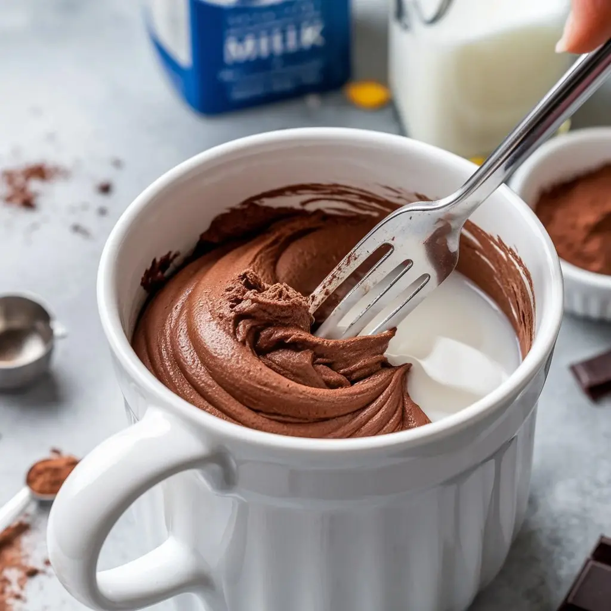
<question>Compute the depth of the white cream in mug at (x=455, y=348) in camera coordinates.</question>
<answer>The white cream in mug at (x=455, y=348) appears at a camera distance of 298 millimetres.</answer>
<question>What's the distance to the chocolate batter swirl at (x=270, y=318) from the camera position?</question>
<answer>Measured from the camera, the chocolate batter swirl at (x=270, y=318) is 282 millimetres away.</answer>
<question>Which is nearer in depth, point (x=355, y=113) or point (x=528, y=184)?</question>
<answer>When point (x=355, y=113) and point (x=528, y=184) are compared by distance to the camera, the closer is point (x=528, y=184).</answer>
<question>What depth does the camera see point (x=31, y=443) at?</question>
<answer>Seen from the camera, point (x=31, y=443) lies at a depth of 343 millimetres.</answer>
<question>How far from the camera would you say point (x=364, y=401) is?</question>
<answer>Point (x=364, y=401) is at a depth of 274 millimetres.</answer>
